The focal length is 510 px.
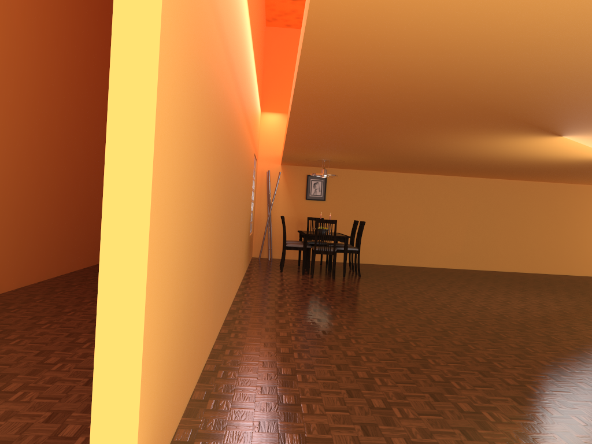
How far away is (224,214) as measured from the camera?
3.46 meters

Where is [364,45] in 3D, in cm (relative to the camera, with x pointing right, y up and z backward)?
(34, 87, -252)

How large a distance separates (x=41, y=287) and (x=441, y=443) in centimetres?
420

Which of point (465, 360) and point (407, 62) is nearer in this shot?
point (407, 62)

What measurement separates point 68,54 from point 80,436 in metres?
4.88

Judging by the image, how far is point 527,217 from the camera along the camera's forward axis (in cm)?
957

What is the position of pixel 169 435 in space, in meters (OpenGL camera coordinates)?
(-0.46, -0.77, -1.86)

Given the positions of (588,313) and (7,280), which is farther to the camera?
(588,313)

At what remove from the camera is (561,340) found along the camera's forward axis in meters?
3.99

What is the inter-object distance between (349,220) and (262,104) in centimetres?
263

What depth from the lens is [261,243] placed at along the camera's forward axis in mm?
9362

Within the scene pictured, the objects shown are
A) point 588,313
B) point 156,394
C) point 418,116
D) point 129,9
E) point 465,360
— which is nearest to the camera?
point 129,9

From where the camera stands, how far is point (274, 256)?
9377 millimetres

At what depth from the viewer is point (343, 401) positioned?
2408 mm

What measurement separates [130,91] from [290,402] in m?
1.60

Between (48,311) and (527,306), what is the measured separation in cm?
471

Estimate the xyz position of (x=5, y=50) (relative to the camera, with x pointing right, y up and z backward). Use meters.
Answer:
(-2.46, 1.45, -4.34)

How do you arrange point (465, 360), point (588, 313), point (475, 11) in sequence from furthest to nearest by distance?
point (588, 313) > point (465, 360) > point (475, 11)

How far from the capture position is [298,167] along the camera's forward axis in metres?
9.36

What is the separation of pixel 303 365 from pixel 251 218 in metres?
5.38

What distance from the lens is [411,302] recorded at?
213 inches

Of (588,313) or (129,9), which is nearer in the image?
(129,9)

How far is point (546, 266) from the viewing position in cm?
961
